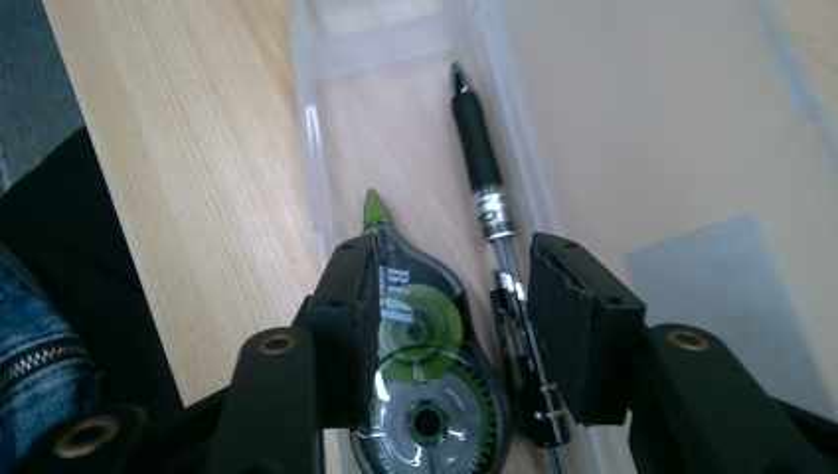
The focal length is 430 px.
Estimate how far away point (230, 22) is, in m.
0.192
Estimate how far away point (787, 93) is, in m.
0.157
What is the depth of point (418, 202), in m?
0.162
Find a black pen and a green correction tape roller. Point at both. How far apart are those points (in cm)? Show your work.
Black pen: pixel (540, 409), depth ≈ 13.5 cm
Green correction tape roller: pixel (425, 358), depth ≈ 11.4 cm
Gap in the image plane ≈ 4.3 cm
Depth gap = 13.5 - 11.4 = 2.1 cm
Total distance = √(gap in the image plane² + depth gap²) = √(4.3² + 2.1²) = 4.8 cm
